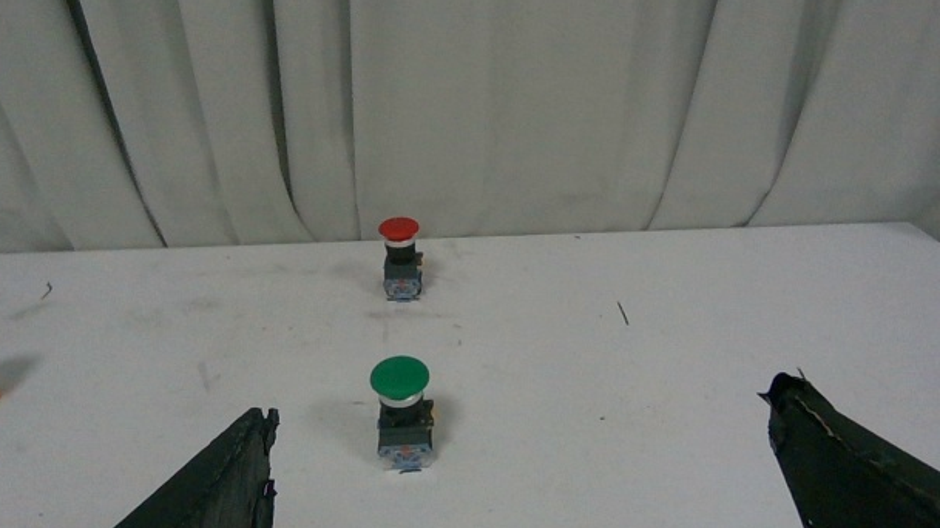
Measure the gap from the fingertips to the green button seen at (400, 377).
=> 30.3 cm away.
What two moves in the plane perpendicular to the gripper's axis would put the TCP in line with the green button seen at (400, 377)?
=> Go 3.9 cm to the left and 18.8 cm down.
